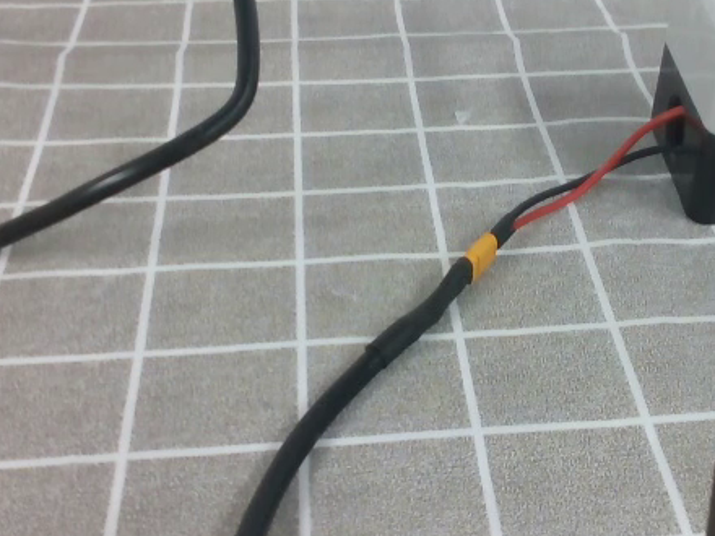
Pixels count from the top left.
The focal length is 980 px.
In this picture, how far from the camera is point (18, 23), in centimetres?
Looks like 46cm.
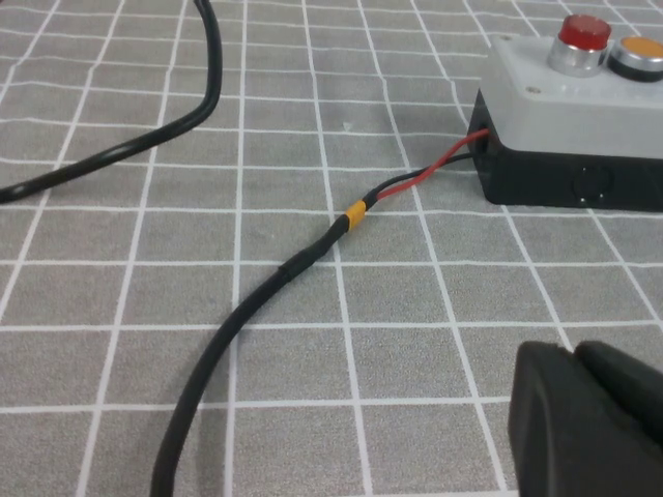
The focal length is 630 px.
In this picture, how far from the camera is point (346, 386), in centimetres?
Looks like 25cm.
